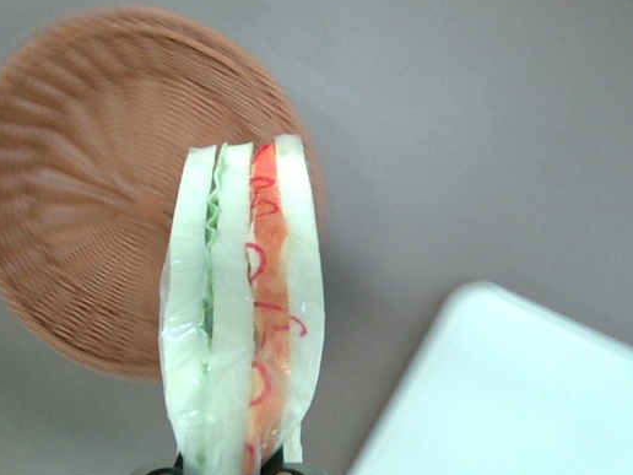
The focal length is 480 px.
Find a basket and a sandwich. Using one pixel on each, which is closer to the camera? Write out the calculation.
Basket: at (76, 196), depth ≈ 42.2 cm
Sandwich: at (243, 333), depth ≈ 14.4 cm
Depths: 14.4 < 42.2
Closer: sandwich
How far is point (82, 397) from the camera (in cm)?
48.6
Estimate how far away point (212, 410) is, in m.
0.137
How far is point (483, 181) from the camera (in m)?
0.406
